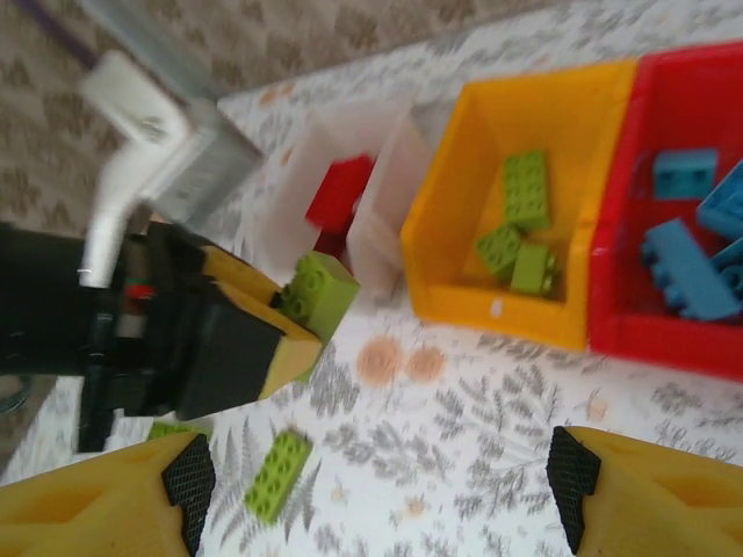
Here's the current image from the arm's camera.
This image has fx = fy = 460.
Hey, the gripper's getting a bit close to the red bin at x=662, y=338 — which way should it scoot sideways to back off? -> left
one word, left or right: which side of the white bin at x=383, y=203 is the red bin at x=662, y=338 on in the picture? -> right
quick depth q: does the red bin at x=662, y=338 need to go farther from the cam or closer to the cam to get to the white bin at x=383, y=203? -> farther
